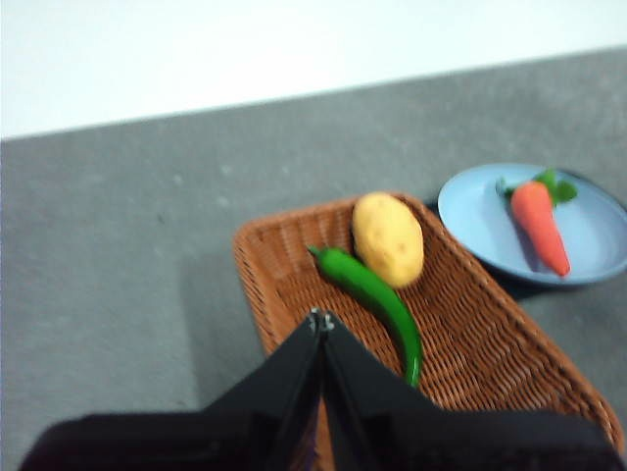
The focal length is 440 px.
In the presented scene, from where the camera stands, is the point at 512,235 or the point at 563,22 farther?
the point at 563,22

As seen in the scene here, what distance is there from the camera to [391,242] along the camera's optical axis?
396 millimetres

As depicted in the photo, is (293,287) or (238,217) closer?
(293,287)

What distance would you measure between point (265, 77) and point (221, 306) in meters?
0.47

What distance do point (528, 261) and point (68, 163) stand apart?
0.61 meters

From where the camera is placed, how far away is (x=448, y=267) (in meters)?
0.40

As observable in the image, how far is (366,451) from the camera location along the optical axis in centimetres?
7.1

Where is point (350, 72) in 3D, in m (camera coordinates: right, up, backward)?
(0.053, 0.297, -0.807)

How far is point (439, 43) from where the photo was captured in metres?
0.83

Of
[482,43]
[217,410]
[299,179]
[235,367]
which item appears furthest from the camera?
[482,43]

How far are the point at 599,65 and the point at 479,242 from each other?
2.191 feet

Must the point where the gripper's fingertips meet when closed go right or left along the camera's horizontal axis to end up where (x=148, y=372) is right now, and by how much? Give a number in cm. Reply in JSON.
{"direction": "left", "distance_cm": 14.6}

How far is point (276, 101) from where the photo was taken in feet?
2.56

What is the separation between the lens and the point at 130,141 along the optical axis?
678 mm

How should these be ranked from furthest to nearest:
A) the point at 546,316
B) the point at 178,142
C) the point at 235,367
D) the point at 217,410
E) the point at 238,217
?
the point at 178,142, the point at 238,217, the point at 546,316, the point at 235,367, the point at 217,410

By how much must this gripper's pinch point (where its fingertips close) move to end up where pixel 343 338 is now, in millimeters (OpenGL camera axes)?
(5, 4, 12)

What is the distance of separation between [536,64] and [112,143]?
2.642ft

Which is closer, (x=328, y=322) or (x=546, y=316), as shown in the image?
(x=328, y=322)

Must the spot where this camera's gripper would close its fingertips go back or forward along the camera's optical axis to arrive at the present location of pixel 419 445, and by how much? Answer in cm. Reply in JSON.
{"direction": "back", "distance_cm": 7.1}

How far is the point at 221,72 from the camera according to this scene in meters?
0.72

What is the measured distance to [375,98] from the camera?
78.9 centimetres

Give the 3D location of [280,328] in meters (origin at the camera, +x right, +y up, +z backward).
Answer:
(-0.031, -0.072, -0.347)

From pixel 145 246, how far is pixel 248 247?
0.525 ft

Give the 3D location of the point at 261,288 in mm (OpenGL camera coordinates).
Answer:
(-49, -43, -362)

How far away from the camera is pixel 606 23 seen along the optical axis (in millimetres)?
929

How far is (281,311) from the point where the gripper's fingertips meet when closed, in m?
0.27

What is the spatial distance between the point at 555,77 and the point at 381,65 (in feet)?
1.10
